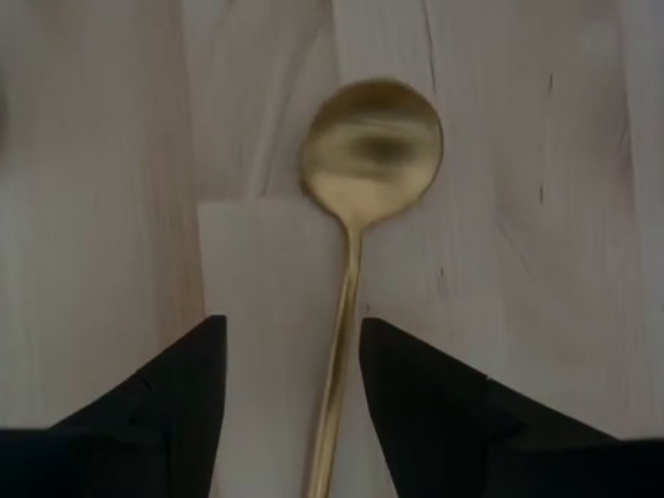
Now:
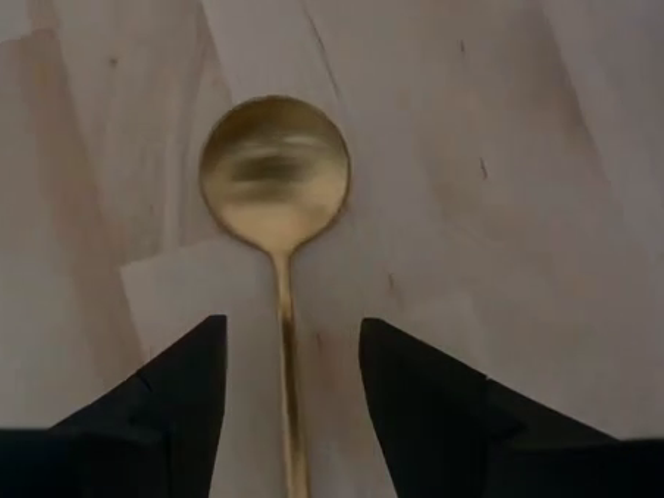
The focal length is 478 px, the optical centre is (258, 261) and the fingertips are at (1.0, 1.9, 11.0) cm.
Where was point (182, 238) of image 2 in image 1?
[264, 190]
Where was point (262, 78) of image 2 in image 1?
[372, 57]
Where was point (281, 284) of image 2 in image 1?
[351, 255]
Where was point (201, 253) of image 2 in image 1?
[279, 208]
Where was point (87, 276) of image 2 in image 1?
[163, 206]
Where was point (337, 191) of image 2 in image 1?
[422, 181]
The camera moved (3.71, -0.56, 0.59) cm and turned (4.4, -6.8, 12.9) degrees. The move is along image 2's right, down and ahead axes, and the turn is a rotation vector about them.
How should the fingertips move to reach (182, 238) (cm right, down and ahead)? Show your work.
In image 1: (264, 190)
Lens distortion: small
Corrected for the turn = (264, 190) rotated by (-4.4, 6.8, -12.9) degrees = (308, 221)
Shift in x = 308 - 182 = 126 px
Pixels from centre = 308 - 258 = 50 px
Depth = (focal length * move right - pixels from centre * move ahead) / shift = (478 * 3.71 - 50 * 0.59) / 126 = (1773.38 - 29.5) / 126 = 1743.88 / 126 = 13.8 cm
Right of the camera = (x - centre x) * depth / focal length = (182 - 258) * 13.8 / 478 = -2.2 cm
Down from the camera = (y - centre y) * depth / focal length = (238 - 261) * 13.8 / 478 = -0.7 cm
From the fingertips = (right, down, depth) - fingertips = (-2.2, -0.7, 13.8) - (1.0, 1.9, 11.0) = (-3.2, -2.6, 2.8) cm
Between the fingers? no
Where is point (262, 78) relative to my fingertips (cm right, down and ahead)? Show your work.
In image 1: (372, 57)
Lens distortion: small
Corrected for the turn = (372, 57) rotated by (-4.4, 6.8, -12.9) degrees = (384, 67)
Shift in x = 384 - 262 = 122 px
Pixels from centre = 384 - 258 = 126 px
Depth = (focal length * move right - pixels from centre * move ahead) / shift = (478 * 3.71 - 126 * 0.59) / 122 = (1773.38 - 74.34) / 122 = 1699.04 / 122 = 13.9 cm
Right of the camera = (x - centre x) * depth / focal length = (262 - 258) * 13.9 / 478 = 0.1 cm
Down from the camera = (y - centre y) * depth / focal length = (78 - 261) * 13.9 / 478 = -5.3 cm
From the fingertips = (right, down, depth) - fingertips = (0.1, -5.3, 13.9) - (1.0, 1.9, 11.0) = (-0.9, -7.2, 2.9) cm
Between the fingers? no
